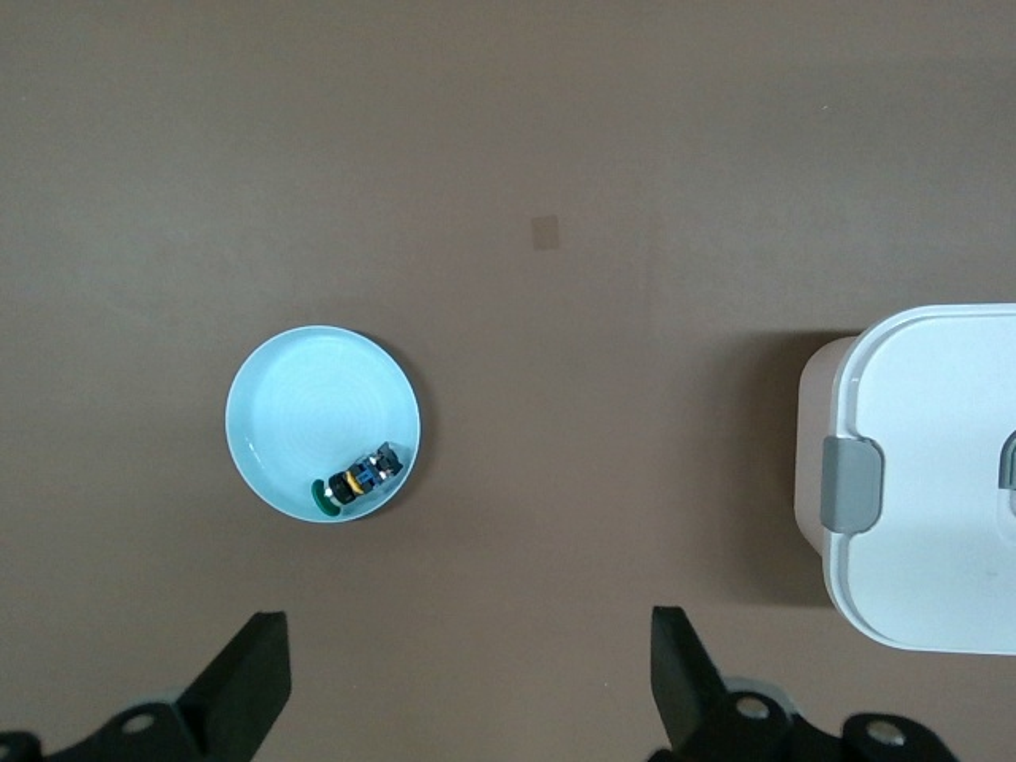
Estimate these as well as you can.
Q1. Exceeds 3.4 inches in width: the light blue plate? Return JSON.
A1. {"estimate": true}

